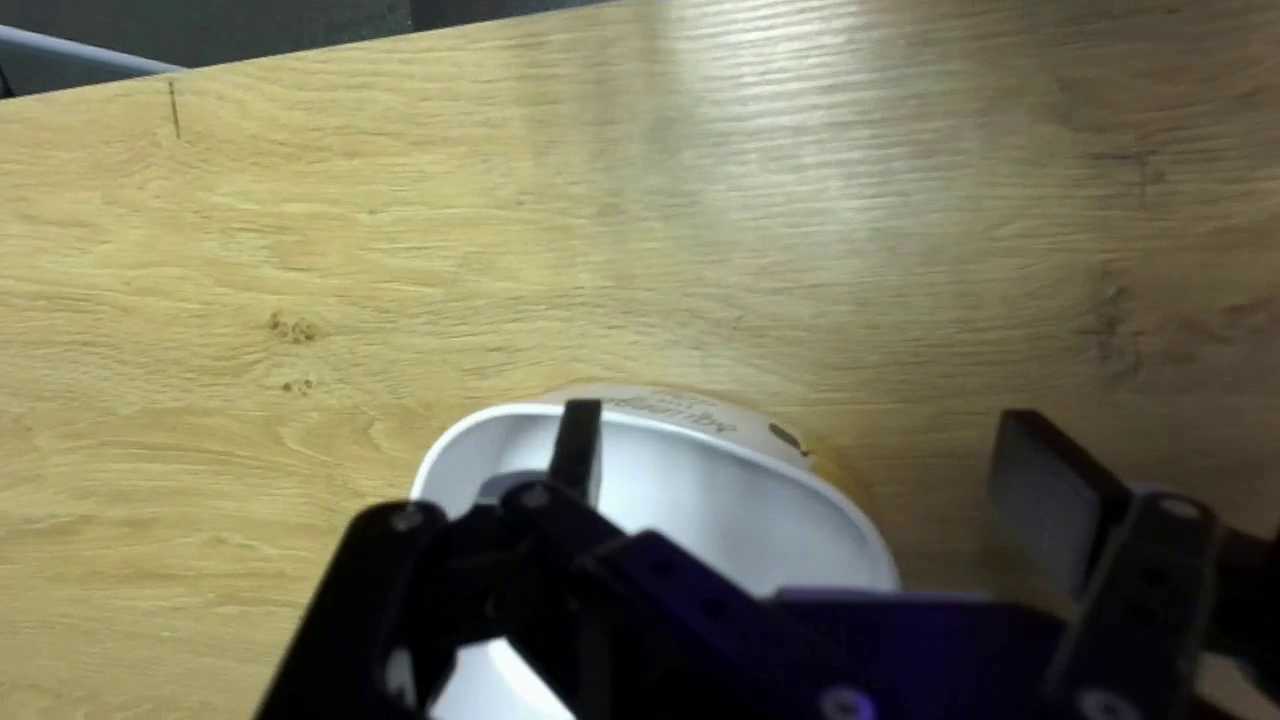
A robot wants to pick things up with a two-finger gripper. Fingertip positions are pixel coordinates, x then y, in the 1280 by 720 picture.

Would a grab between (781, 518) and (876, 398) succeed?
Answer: Yes

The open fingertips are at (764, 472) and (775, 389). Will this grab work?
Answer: Yes

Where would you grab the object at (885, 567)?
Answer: [[750, 467], [791, 395]]

